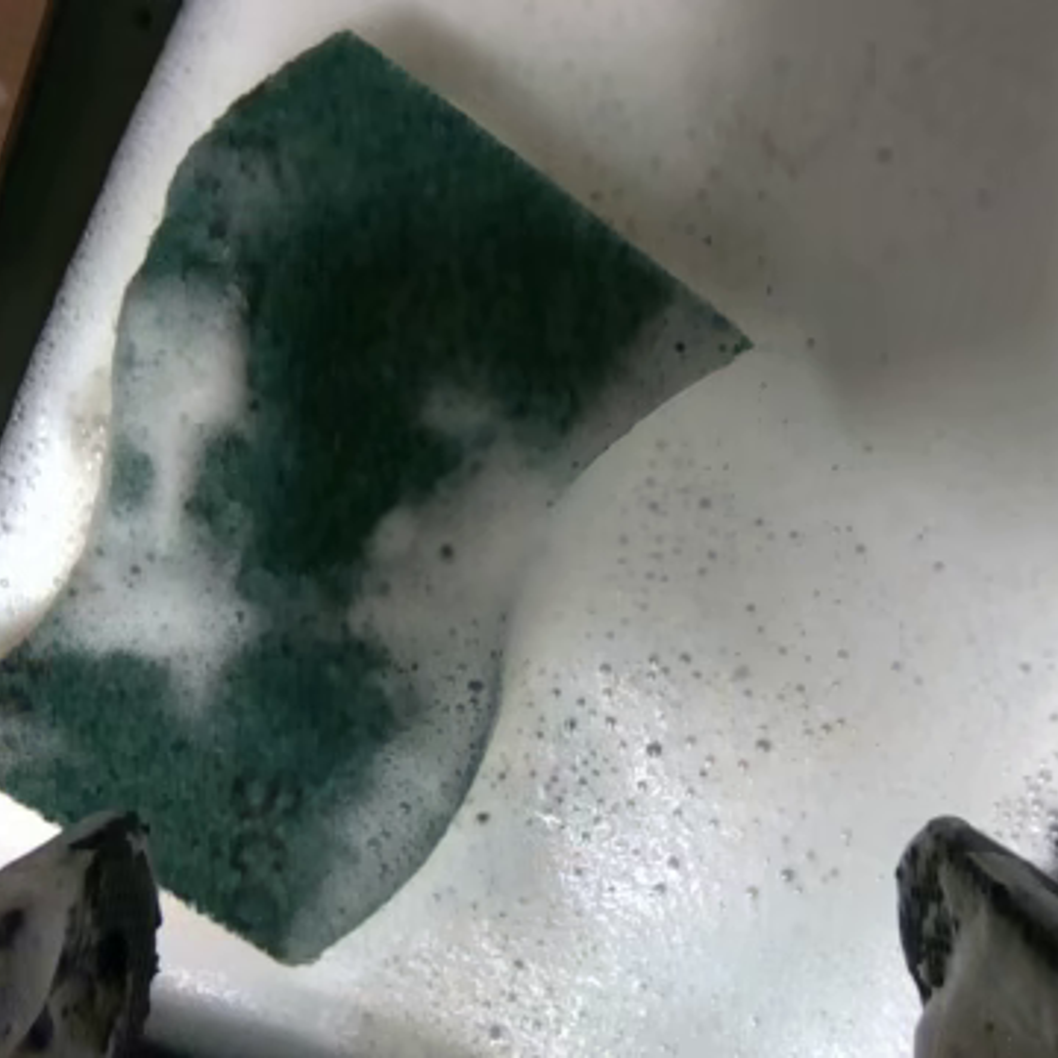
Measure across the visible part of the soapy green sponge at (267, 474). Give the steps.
Real size ≈ 6.8 cm
Edge pixels: (113, 378), (509, 626)
Apparent size = √((509 − 113)² + (626 − 378)²) = 467 px
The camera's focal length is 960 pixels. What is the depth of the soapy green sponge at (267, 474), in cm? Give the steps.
Distance from the camera = focal length × real size / apparent size = 960 × 6.8 / 467 = 14.0 cm
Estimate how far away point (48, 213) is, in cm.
15.8
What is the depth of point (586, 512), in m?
0.16
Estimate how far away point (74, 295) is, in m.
0.16
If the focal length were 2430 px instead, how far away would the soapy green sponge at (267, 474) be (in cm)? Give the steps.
Distance from the camera = focal length × real size / apparent size = 2430 × 6.8 / 467 = 35.4 cm
